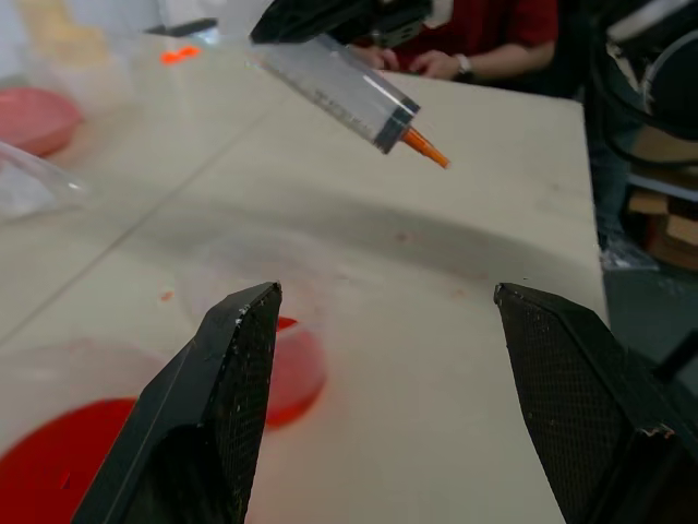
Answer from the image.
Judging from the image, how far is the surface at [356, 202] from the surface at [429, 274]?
10.8 centimeters
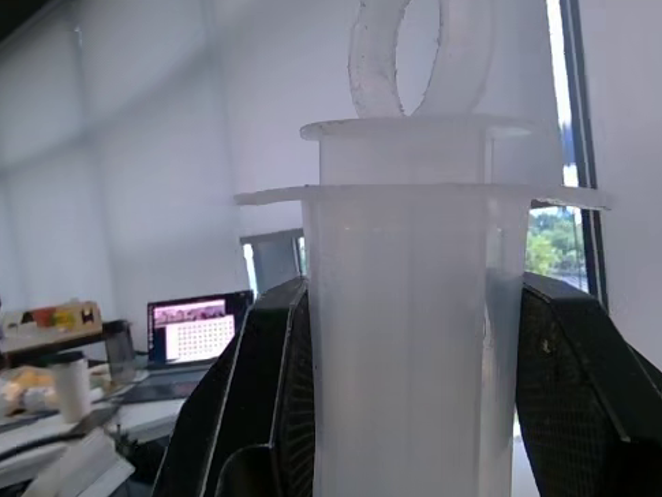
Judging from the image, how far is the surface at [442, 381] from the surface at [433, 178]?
3.2 centimeters
